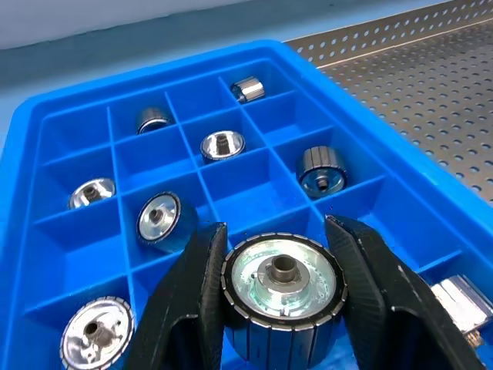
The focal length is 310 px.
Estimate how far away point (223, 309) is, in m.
0.08
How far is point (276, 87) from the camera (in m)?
0.28
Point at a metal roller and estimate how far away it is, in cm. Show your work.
Pixel: (285, 301)
Edges: (225, 301), (344, 301)
Size in the image = 344 - 225 = 119 px
Real size ≈ 3.0 cm
Distance = focal length × real size / size in the image = 310 × 3.0 / 119 = 7.8 cm
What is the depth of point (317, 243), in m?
0.09
